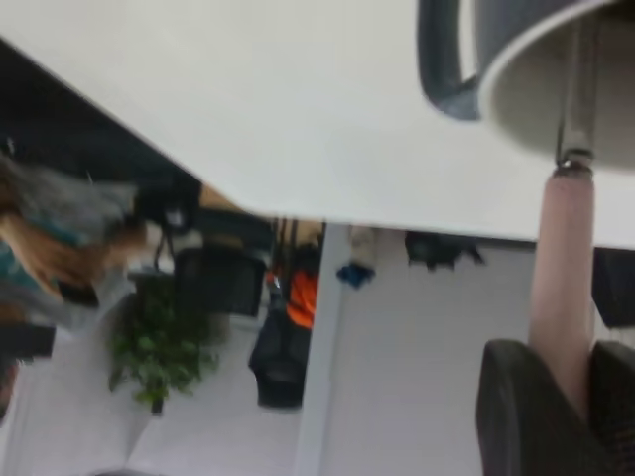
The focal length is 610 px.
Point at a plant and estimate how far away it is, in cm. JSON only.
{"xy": [162, 349], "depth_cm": 409.7}
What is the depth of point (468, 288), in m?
1.32
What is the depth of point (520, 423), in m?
0.09
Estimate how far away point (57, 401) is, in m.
3.45
